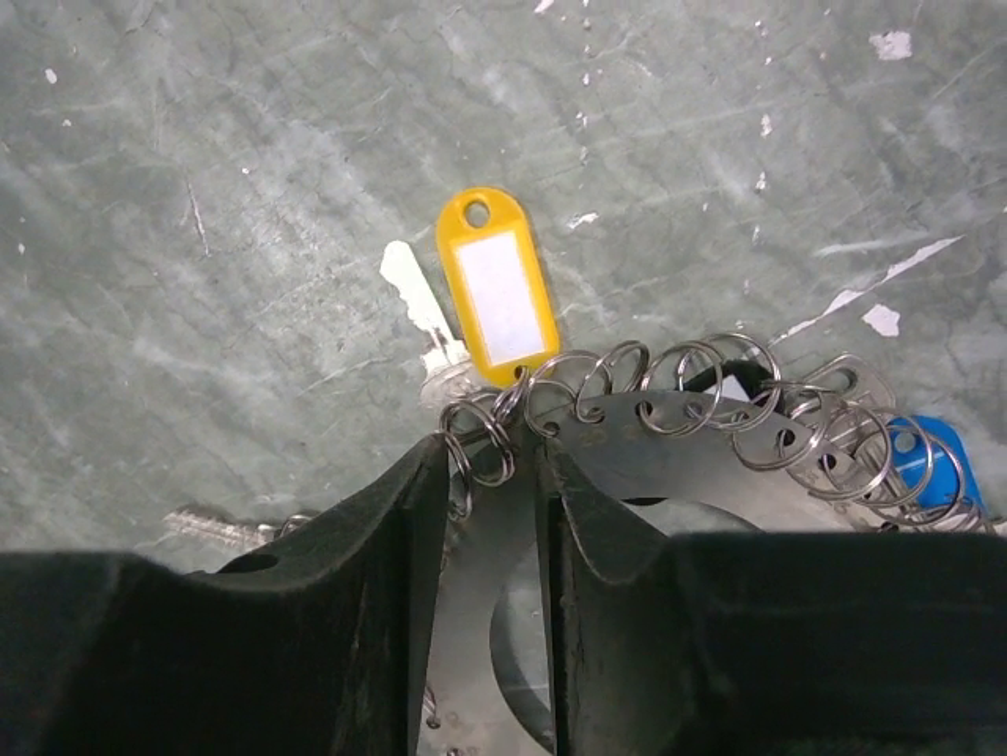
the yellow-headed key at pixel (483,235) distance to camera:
14.6 cm
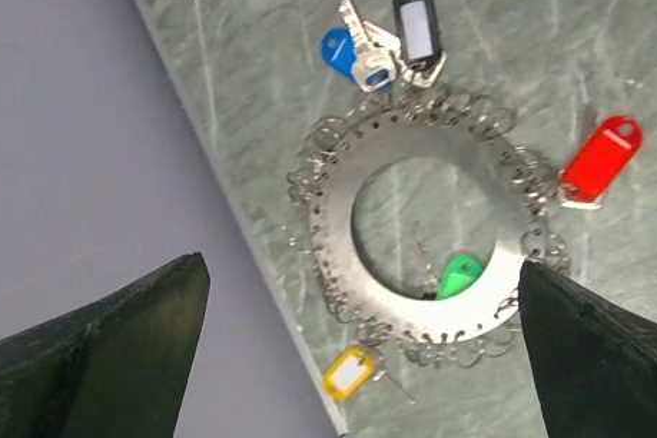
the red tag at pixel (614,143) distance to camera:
27.7 cm
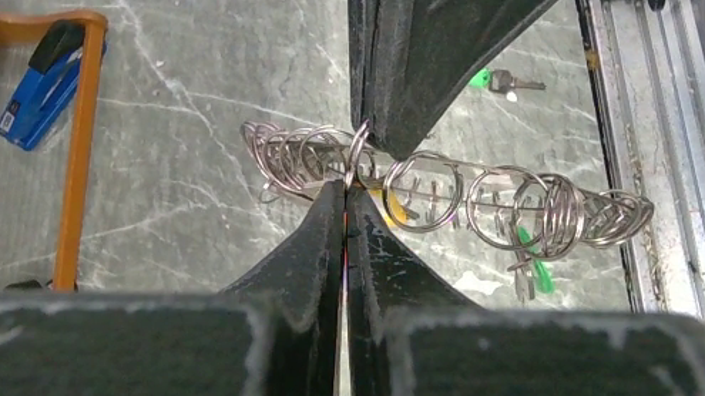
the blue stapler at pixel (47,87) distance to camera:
61.3 cm
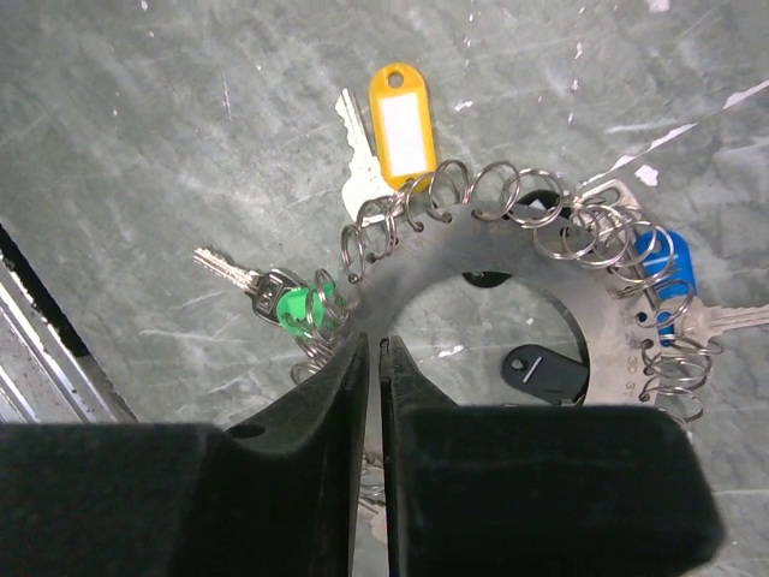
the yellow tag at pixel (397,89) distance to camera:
18.0 cm
